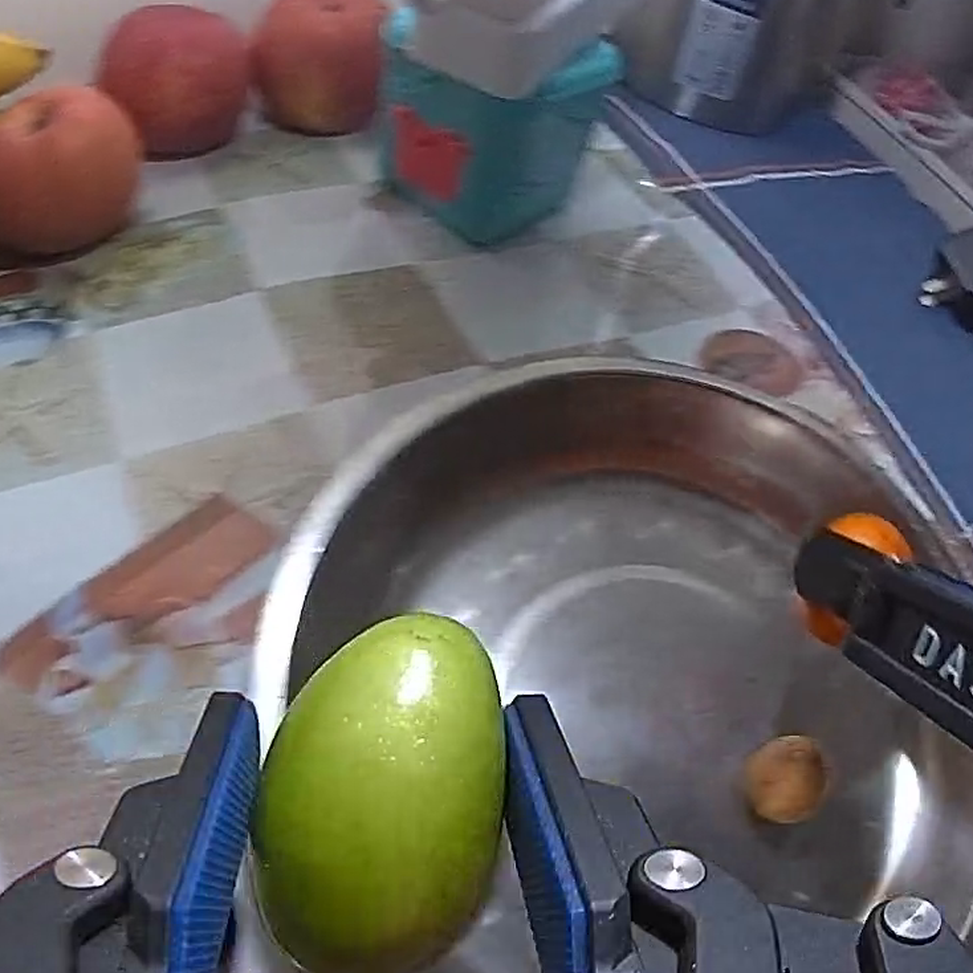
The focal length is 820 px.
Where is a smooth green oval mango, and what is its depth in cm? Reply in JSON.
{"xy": [379, 790], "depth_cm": 9.5}
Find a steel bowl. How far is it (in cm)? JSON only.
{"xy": [607, 520], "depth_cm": 26.0}
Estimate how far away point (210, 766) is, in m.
0.095
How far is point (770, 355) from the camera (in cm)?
31.2
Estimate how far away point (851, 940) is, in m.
0.065
